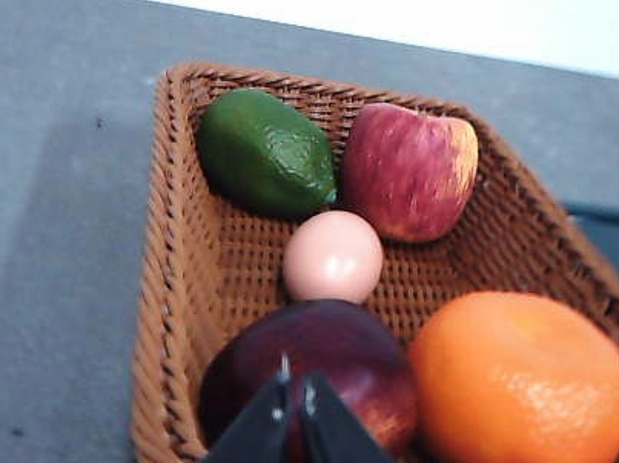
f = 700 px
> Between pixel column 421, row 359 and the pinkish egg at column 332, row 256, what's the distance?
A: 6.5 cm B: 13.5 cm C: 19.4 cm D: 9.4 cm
A: 6.5 cm
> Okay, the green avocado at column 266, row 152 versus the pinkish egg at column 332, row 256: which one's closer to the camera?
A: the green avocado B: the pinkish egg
B: the pinkish egg
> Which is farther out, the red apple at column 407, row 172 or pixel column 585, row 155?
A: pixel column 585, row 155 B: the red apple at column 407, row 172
A: pixel column 585, row 155
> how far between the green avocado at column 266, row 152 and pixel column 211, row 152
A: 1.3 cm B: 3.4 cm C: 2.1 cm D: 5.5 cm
B: 3.4 cm
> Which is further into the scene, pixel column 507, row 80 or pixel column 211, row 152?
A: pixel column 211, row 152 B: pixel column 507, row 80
B: pixel column 507, row 80
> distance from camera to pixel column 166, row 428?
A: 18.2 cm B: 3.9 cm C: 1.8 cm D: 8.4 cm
A: 18.2 cm
